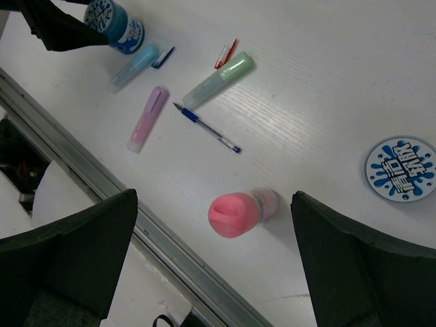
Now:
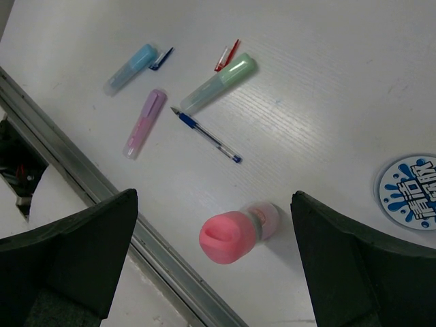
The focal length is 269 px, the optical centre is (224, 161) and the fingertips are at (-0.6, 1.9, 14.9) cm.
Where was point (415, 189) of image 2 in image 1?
[397, 167]
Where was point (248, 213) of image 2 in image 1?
[251, 194]
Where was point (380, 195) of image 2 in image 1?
[367, 174]
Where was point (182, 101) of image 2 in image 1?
[184, 97]
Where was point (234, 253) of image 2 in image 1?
[239, 227]
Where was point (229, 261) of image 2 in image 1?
[235, 234]
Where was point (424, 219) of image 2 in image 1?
[404, 193]
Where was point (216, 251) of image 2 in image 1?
[223, 225]
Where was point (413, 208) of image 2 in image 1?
[395, 183]
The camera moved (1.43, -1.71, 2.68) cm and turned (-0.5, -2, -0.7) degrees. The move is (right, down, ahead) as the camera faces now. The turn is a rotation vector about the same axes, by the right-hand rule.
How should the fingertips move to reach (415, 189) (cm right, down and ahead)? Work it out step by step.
Same point in image 1: (397, 167)
Lens distortion: small
Corrected for the turn = (397, 167) rotated by (0.5, 2, 0.7) degrees = (410, 167)
Shift in y = 167 - 189 = -22 px
Pixels from centre = 167 - 161 = 6 px
Depth = (focal length × move down - pixels from centre × move ahead) / shift = (269 × (-1.71) - 6 × 2.68) / (-22) = (-459.99 - 16.08) / (-22) = -476.07 / (-22) = 21.6 cm
Right of the camera ≈ 15.7 cm
Down from the camera ≈ 2.3 cm
From the fingertips = (right, down, depth) - fingertips = (15.7, 2.3, 21.6) - (-0.6, 1.9, 14.9) = (16.3, 0.4, 6.7) cm
If I closed now, would that point be between the fingertips? no
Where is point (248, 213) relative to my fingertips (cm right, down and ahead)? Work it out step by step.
Same point in image 1: (251, 194)
Lens distortion: small
Corrected for the turn = (251, 194) rotated by (0.5, 2, 0.7) degrees = (260, 192)
Shift in y = 192 - 213 = -21 px
Pixels from centre = 192 - 161 = 31 px
Depth = (focal length × move down - pixels from centre × move ahead) / shift = (269 × (-1.71) - 31 × 2.68) / (-21) = (-459.99 - 83.08) / (-21) = -543.07 / (-21) = 25.9 cm
Right of the camera = (x - centre x) × depth / focal length = (248 - 224) × 25.9 / 269 = 2.3 cm
Down from the camera = (y - centre y) × depth / focal length = (213 - 161) × 25.9 / 269 = 5.0 cm
From the fingertips = (right, down, depth) - fingertips = (2.3, 5.0, 25.9) - (-0.6, 1.9, 14.9) = (2.9, 3.1, 11.0) cm
If I closed now, would that point be between the fingertips? no
